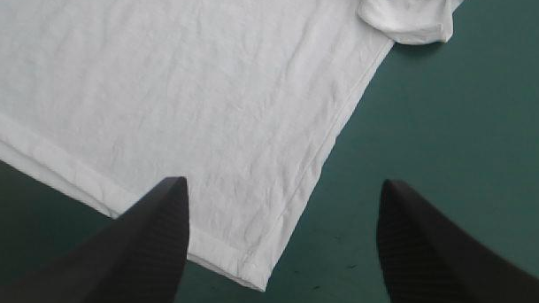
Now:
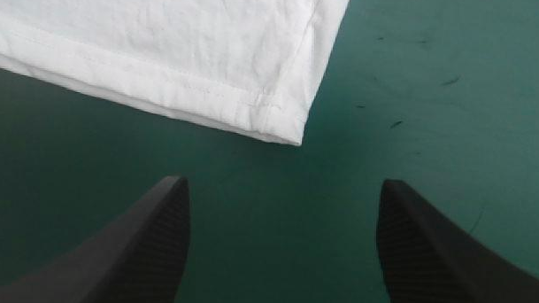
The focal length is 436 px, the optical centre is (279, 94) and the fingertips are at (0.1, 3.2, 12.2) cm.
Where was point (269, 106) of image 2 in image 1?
[250, 263]
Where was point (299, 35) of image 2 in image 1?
[275, 221]
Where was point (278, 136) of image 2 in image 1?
[252, 284]
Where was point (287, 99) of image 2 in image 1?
[261, 260]
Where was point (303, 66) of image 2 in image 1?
[274, 240]
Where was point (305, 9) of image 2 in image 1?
[281, 205]
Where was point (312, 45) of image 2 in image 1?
[281, 228]
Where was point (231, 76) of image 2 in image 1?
[230, 239]
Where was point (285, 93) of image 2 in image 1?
[261, 256]
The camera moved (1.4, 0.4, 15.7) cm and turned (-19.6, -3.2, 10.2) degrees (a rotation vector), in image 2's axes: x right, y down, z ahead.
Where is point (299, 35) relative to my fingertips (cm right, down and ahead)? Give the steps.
Match in image 1: (275, 221)
Lens distortion: small
Without the rotation = (275, 221) rotated by (19.6, 3.2, -10.2) degrees = (308, 66)
Parallax in y = 66 − 35 = 31 px
Pixels from centre = 66 − 94 = -28 px
Depth = (focal length × move down − pixels from centre × move ahead) ÷ parallax = (436 × 0.4 − (-28) × 15.7) ÷ 31 = (174.4 − (-439.6)) ÷ 31 = 614 ÷ 31 = 19.8 cm
Right of the camera = (x − centre x) × depth ÷ focal length = (299 − 279) × 19.8 ÷ 436 = 0.9 cm
Down from the camera = (y − centre y) × depth ÷ focal length = (35 − 94) × 19.8 ÷ 436 = -2.7 cm
From the fingertips = (right, down, depth) − fingertips = (0.9, -2.7, 19.8) − (0.1, 3.2, 12.2) = (0.8, -5.9, 7.6) cm
Between the fingers? no
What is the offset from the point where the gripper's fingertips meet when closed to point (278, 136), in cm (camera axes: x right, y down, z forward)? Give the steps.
Match in image 1: (252, 284)
Lens distortion: small
Without the rotation = (252, 284) rotated by (19.6, 3.2, -10.2) degrees = (296, 124)
Parallax in x = 296 − 278 = 18 px
Pixels from centre = 296 − 279 = 17 px
Depth = (focal length × move right − pixels from centre × move ahead) ÷ parallax = (436 × 1.4 − 17 × 15.7) ÷ 18 = (610.4 − 266.9) ÷ 18 = 343.5 ÷ 18 = 19.1 cm
Right of the camera = (x − centre x) × depth ÷ focal length = (278 − 279) × 19.1 ÷ 436 = 0.0 cm
Down from the camera = (y − centre y) × depth ÷ focal length = (136 − 94) × 19.1 ÷ 436 = 1.8 cm
From the fingertips = (right, down, depth) − fingertips = (0.0, 1.8, 19.1) − (0.1, 3.2, 12.2) = (-0.1, -1.4, 6.9) cm
Between the fingers? no
